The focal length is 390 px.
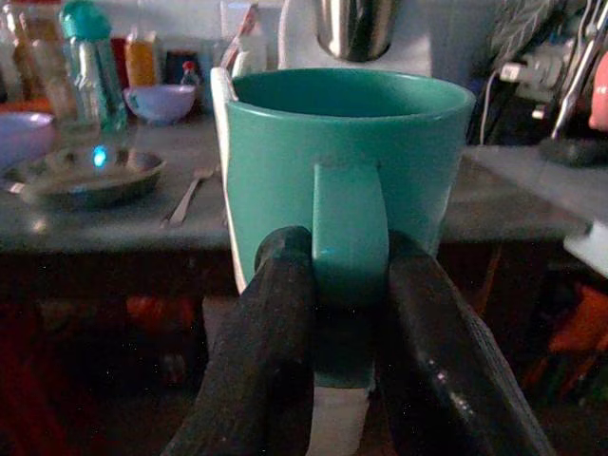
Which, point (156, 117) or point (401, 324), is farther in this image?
point (156, 117)

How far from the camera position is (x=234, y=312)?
0.218 ft

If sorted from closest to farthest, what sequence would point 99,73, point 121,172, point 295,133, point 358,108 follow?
point 295,133 < point 358,108 < point 121,172 < point 99,73

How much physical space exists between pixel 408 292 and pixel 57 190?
0.408 meters

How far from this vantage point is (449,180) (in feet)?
0.366

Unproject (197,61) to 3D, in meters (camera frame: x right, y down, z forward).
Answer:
(-0.248, -0.379, 0.897)

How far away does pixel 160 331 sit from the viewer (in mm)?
1037

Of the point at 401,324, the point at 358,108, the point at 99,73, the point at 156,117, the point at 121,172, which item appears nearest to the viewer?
the point at 401,324

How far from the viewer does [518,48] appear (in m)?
0.775

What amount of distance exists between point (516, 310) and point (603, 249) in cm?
12.3

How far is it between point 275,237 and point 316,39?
741mm

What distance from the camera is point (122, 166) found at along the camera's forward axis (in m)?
0.452

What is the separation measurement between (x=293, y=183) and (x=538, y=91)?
804 mm

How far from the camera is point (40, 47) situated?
798 mm

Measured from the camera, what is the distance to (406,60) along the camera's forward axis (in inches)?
28.64

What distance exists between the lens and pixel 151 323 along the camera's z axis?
1025 mm

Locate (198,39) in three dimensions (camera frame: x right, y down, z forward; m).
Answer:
(-0.247, -0.432, 0.900)

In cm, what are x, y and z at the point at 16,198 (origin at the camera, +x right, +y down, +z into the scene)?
(-29.9, -2.7, 40.1)

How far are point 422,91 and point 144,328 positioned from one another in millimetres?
1049

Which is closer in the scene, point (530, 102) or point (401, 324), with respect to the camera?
point (401, 324)

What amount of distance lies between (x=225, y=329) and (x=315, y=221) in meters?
0.027

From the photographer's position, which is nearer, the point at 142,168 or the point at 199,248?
the point at 199,248

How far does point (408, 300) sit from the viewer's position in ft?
0.215
